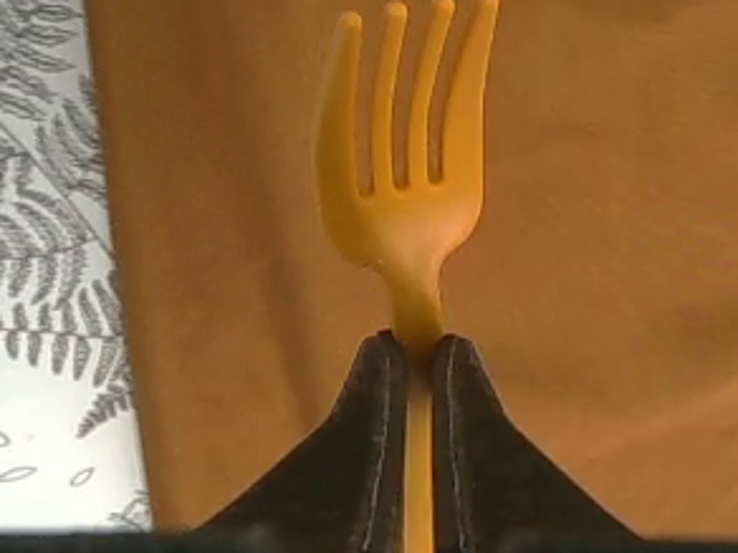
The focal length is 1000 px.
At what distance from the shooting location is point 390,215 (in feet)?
0.440

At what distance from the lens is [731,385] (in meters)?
0.302

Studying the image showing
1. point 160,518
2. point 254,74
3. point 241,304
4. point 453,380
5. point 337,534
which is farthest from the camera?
point 160,518

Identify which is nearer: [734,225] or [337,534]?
[337,534]

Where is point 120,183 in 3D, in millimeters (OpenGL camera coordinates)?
(-53, 20, -215)

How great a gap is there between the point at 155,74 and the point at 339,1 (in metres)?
0.042

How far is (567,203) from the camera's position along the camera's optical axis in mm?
254

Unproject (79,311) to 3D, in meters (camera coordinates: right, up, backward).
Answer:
(-0.065, -0.008, -0.229)

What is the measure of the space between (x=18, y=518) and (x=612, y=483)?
0.170 metres

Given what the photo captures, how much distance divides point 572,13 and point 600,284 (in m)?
0.077

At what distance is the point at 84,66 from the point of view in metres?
0.205

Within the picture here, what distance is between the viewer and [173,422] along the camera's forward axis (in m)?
0.243

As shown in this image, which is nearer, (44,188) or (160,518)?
(44,188)

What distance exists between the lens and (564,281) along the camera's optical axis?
0.265 meters

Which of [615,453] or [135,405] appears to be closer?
[135,405]

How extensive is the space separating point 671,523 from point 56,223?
0.710ft

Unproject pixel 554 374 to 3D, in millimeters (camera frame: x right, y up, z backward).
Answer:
(52, -28, -278)

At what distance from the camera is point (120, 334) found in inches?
9.26

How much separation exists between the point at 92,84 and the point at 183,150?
0.075 feet

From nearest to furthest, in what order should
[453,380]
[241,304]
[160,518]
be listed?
[453,380]
[241,304]
[160,518]

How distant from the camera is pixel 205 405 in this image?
24.3 centimetres

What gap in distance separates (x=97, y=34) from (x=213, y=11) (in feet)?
0.077

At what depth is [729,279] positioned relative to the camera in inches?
11.14
